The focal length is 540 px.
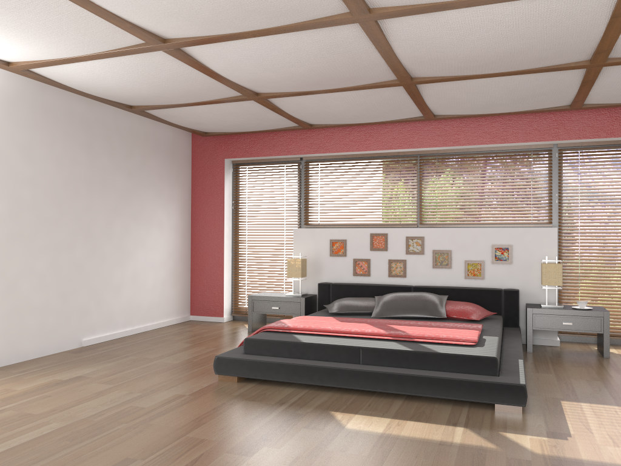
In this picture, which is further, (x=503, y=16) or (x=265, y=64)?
(x=265, y=64)

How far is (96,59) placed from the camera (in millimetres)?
3899

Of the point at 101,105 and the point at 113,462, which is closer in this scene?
the point at 113,462

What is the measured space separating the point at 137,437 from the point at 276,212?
4.25 metres

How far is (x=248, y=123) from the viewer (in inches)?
230

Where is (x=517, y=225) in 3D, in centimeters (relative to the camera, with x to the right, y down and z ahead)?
(225, -8, 584)

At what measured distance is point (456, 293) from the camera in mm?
5620

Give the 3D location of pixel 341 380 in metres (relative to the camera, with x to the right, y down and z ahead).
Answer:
(0.21, 1.01, 3.68)

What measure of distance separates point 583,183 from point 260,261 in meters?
3.86

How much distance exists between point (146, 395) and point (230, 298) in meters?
3.42

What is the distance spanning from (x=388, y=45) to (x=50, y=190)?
3.32 m

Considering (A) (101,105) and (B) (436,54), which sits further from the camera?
(A) (101,105)

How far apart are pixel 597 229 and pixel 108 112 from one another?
17.2 ft

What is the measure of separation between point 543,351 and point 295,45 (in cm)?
371

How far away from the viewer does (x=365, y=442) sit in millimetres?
2830

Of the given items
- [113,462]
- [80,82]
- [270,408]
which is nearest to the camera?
[113,462]

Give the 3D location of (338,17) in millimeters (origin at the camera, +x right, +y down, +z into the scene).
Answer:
(165, -1261, 3153)

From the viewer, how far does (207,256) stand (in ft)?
23.0

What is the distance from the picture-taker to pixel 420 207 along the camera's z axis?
20.5 feet

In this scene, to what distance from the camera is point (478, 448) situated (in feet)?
9.03

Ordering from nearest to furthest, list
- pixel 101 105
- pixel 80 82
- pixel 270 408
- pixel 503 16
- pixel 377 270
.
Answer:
pixel 503 16, pixel 270 408, pixel 80 82, pixel 101 105, pixel 377 270

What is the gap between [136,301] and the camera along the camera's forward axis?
19.9ft

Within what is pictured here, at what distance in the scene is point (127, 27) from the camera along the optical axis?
329cm
